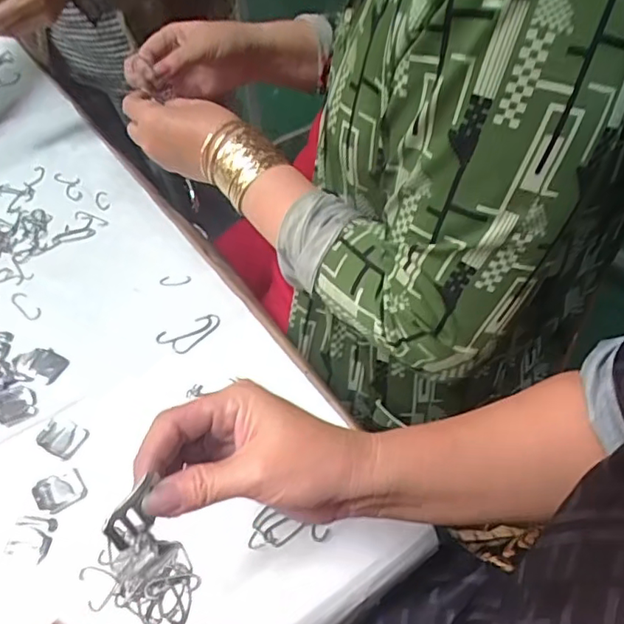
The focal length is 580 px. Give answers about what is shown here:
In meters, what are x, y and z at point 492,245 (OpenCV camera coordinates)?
(0.106, -0.039, 0.340)

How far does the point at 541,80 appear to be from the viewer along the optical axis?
291 millimetres

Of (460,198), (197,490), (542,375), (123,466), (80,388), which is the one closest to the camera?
(197,490)

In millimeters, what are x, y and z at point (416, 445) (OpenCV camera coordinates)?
(57, 73, 315)

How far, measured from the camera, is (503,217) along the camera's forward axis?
1.081 ft

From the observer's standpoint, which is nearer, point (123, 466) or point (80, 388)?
point (123, 466)

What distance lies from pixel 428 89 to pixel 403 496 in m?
0.23

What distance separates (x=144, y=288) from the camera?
587mm

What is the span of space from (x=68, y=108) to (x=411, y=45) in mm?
625

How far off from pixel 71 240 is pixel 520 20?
51.1 cm

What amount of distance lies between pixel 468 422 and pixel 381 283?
0.11 meters

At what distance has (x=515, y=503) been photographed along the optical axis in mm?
329

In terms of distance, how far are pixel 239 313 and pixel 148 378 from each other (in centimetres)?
10.2

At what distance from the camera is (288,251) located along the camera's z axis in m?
0.46

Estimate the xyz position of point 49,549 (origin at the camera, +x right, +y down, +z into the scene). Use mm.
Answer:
(-190, 173, 422)

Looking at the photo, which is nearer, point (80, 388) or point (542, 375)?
point (80, 388)

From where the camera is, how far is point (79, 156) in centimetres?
74.2

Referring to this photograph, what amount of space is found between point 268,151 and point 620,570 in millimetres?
377

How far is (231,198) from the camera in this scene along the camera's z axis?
495 mm

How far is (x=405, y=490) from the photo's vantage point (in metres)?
0.31

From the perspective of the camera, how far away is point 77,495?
17.60 inches

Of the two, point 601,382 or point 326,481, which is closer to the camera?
point 326,481

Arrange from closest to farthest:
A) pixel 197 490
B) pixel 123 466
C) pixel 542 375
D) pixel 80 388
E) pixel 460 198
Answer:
pixel 197 490 → pixel 460 198 → pixel 123 466 → pixel 80 388 → pixel 542 375
